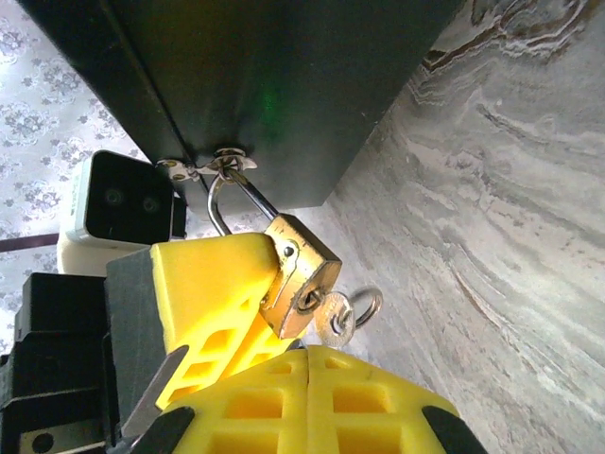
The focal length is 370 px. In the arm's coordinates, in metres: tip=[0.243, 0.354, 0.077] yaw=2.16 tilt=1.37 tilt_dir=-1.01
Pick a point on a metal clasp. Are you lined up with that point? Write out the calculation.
Metal clasp: pixel (225, 162)
Where the gripper would land if it went straight down: (512, 332)
Offset right in the image: about -0.077 m
Offset up in the image: about 0.034 m
Image right, in the arm's axes = (cos(yaw), sin(yaw)) = (cos(2.16), sin(2.16)) = (-0.556, 0.831)
Image up, in the arm's axes = (-sin(yaw), cos(yaw)) = (-0.831, -0.556)
Move = offset right * image right + offset up * image up = -0.077 * (-0.556, 0.831) + 0.034 * (-0.831, -0.556) = (0.015, -0.083) m
Target = tip + move = (0.243, 0.354) + (0.015, -0.083) = (0.258, 0.271) m
Length of the move = sqrt(0.015^2 + (-0.083)^2) = 0.084 m
Lined up (within 0.02 m)? 0.084 >= 0.02, so no
